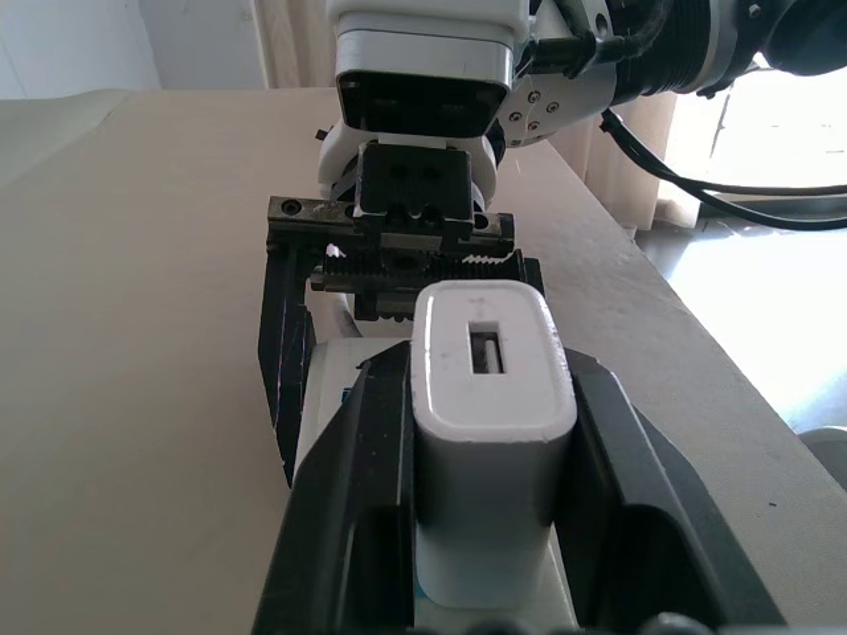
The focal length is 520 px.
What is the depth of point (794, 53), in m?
0.223
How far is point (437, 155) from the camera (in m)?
0.154
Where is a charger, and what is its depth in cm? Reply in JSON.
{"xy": [483, 438], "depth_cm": 6.7}
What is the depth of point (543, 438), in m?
0.067
